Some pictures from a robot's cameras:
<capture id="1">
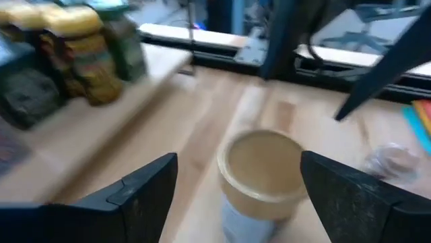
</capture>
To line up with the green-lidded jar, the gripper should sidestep left.
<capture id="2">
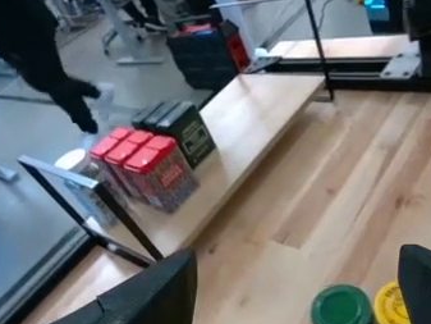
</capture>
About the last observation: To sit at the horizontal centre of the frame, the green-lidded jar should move left.
